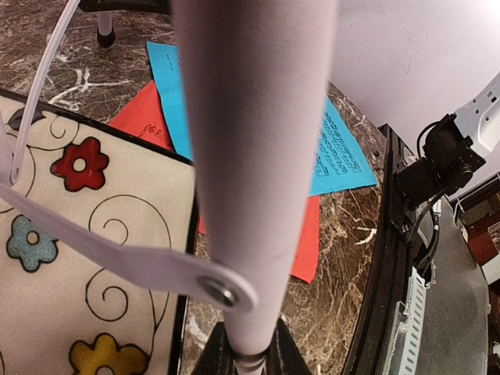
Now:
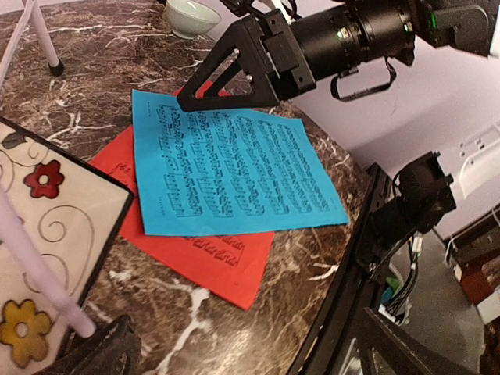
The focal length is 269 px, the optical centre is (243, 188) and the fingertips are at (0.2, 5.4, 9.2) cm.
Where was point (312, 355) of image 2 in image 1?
[368, 323]
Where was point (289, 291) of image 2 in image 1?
[342, 258]
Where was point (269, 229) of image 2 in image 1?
[315, 192]
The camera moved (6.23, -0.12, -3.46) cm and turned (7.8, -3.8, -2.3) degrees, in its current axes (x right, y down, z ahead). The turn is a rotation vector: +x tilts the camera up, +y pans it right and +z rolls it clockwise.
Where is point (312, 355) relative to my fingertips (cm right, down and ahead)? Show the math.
Same point in image 1: (368, 323)
Lens distortion: too large to triangulate
Depth ≈ 23.0 cm
Right of the camera ≈ 7.1 cm
Down from the camera ≈ 17.0 cm
Offset = (right, down, depth) − fingertips = (7.1, 17.0, 23.0) − (0.2, 5.4, 9.2) = (6.9, 11.6, 13.8) cm
Between the fingers? no
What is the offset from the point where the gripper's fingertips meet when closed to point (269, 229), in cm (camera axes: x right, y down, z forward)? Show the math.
Same point in image 1: (315, 192)
Lens distortion: small
With the camera's turn undone = (315, 192) rotated by (-7.8, 3.8, 2.3) degrees = (335, 233)
Disparity in x = 335 − 269 = 66 px
Pixels from centre = 335 − 243 = 92 px
Depth = (focal length × move right − pixels from centre × move ahead) ÷ disparity = (269 × 6.23 − 92 × (-3.46)) ÷ 66 = (1675.87 − (-318.32)) ÷ 66 = 1994.19 ÷ 66 = 30.2 cm
Right of the camera = (x − centre x) × depth ÷ focal length = (269 − 243) × 30.2 ÷ 269 = 2.9 cm
Down from the camera = (y − centre y) × depth ÷ focal length = (229 − 188) × 30.2 ÷ 269 = 4.6 cm
Offset = (right, down, depth) − fingertips = (2.9, 4.6, 30.2) − (0.2, 5.4, 9.2) = (2.7, -0.8, 21.0) cm
Between the fingers? no
